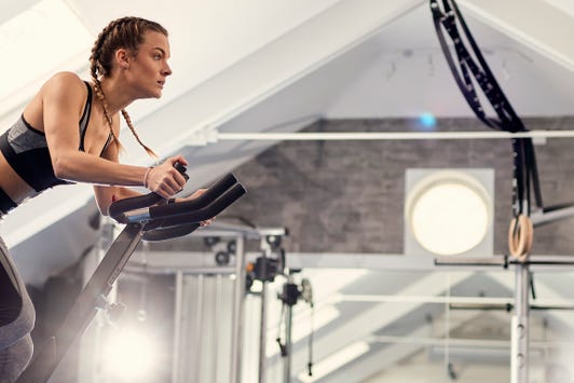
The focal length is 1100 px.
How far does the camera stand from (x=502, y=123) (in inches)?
308

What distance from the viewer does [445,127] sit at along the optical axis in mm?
9360

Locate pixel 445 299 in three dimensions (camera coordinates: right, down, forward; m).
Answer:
(1.33, 0.91, 9.26)

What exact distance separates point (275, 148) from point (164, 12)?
307 centimetres

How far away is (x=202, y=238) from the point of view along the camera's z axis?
840 centimetres

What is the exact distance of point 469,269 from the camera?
9.08m

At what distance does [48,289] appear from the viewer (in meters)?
8.89

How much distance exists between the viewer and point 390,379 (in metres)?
9.11

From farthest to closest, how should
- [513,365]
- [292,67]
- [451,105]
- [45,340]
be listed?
[451,105], [292,67], [513,365], [45,340]

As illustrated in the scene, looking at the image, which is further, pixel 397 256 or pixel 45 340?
pixel 397 256

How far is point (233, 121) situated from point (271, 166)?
3.38 ft

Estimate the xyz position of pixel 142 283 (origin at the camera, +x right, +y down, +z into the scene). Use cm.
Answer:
(-106, 68, 810)

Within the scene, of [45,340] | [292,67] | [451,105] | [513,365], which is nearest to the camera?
[45,340]

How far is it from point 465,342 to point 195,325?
2.33 m

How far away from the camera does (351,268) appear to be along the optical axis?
9201 millimetres

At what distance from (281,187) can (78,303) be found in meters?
6.83

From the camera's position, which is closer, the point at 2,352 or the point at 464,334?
the point at 2,352

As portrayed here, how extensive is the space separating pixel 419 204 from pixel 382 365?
1.38 meters

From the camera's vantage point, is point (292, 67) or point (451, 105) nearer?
point (292, 67)

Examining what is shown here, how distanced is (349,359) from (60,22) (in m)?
4.11

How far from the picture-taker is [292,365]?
934 cm

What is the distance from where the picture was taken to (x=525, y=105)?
360 inches

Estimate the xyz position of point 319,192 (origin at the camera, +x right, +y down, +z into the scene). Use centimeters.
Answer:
(28, 1, 937)
